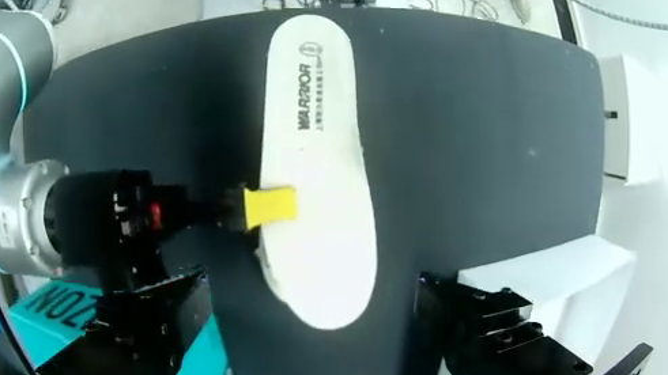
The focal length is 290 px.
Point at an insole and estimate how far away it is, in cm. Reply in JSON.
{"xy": [317, 256], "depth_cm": 20.1}
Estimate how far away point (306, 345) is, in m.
0.407
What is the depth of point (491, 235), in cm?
38.1
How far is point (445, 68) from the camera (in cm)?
34.4
